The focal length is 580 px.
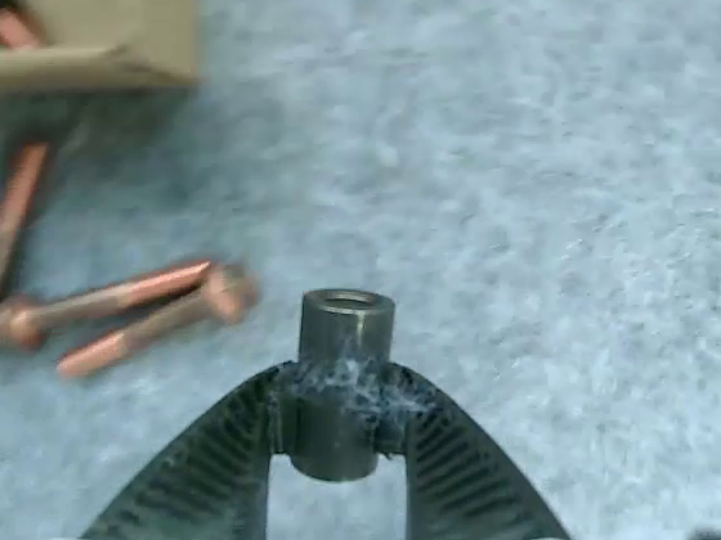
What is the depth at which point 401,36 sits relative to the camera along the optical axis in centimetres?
16.9

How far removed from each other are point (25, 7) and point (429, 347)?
161 millimetres

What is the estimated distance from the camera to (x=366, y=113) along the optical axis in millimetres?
174

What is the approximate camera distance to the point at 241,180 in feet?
0.60

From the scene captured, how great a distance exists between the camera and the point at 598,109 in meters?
0.17

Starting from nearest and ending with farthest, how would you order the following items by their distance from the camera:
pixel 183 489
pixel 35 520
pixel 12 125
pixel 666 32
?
pixel 183 489, pixel 666 32, pixel 12 125, pixel 35 520

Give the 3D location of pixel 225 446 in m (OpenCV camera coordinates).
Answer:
(-0.023, 0.030, 0.099)

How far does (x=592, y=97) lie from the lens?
0.548 ft

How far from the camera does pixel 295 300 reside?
0.619ft

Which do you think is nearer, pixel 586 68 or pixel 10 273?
pixel 586 68

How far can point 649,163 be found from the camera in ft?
0.56

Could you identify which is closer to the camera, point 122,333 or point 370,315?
point 370,315

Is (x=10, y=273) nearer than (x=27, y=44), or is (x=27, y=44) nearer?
(x=27, y=44)

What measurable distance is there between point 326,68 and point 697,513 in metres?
0.19

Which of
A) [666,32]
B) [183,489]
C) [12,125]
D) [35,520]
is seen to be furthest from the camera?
[35,520]

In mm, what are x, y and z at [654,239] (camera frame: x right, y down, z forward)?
(88, -9, 173)

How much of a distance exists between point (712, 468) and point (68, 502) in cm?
22.2

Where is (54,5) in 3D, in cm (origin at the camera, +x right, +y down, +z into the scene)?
(-9.1, -7.9, 17.6)

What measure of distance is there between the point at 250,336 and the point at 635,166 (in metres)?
0.13

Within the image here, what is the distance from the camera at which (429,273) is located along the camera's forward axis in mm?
182

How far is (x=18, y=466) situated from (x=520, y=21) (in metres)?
0.23

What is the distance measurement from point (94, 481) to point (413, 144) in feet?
0.54

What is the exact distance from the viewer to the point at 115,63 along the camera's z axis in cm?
13.0
